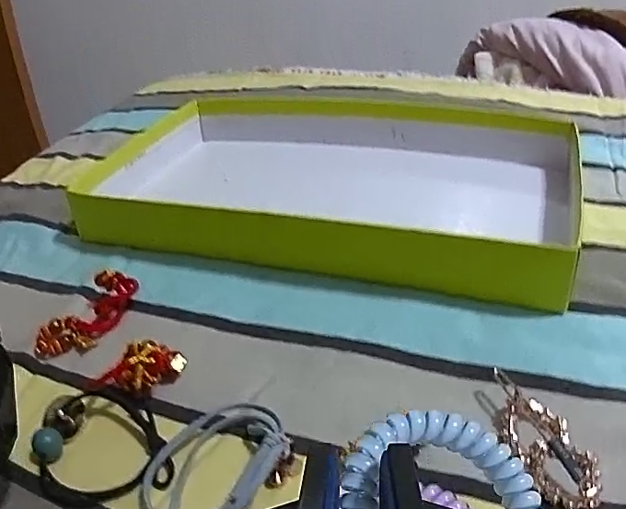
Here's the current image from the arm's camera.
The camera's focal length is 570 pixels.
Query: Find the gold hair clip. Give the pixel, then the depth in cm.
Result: (547, 448), 17.6 centimeters
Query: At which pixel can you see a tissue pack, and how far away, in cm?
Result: There isn't a tissue pack in this view.
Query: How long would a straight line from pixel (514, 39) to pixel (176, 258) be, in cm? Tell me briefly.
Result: 61.8 centimeters or so.
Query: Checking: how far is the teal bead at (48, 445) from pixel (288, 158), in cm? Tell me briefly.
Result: Roughly 25.0 centimeters in a straight line.
